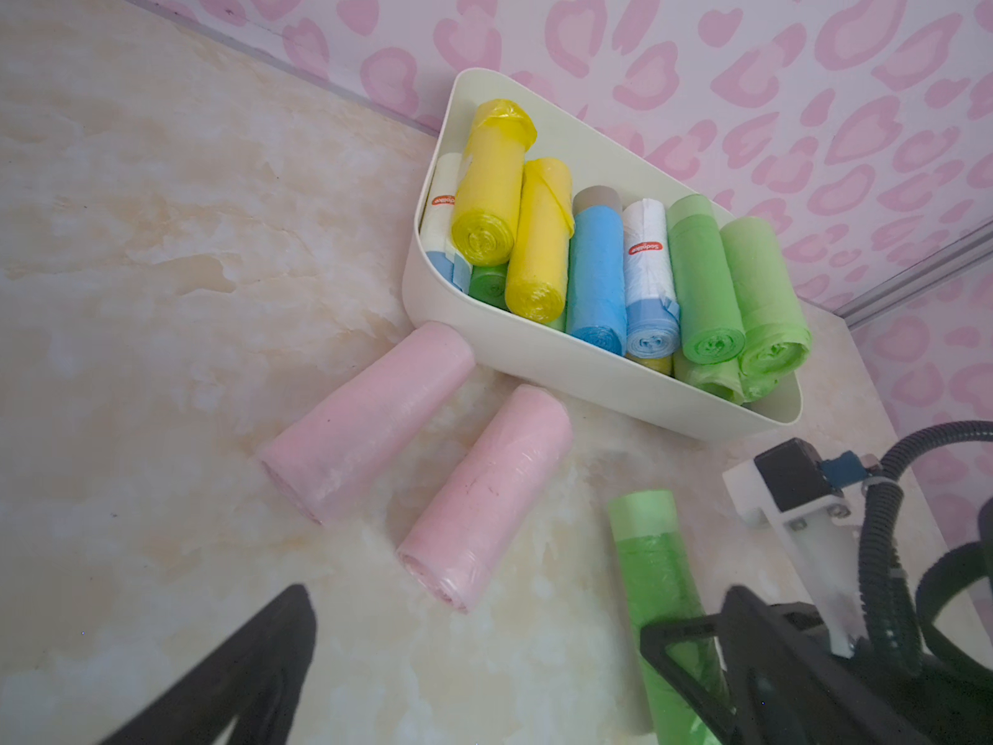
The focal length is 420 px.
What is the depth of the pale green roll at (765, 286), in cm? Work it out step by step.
Actual span ≈ 13.5 cm
Edge pixels: (755, 217), (780, 377)
Apparent span = √((780 - 755)² + (377 - 217)²) = 162 px
Depth = focal length · actual span / apparent span = 420 · 13.5 / 162 = 35.0 cm
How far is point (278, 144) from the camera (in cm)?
33.2
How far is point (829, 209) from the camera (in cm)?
55.3
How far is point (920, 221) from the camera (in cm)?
57.1
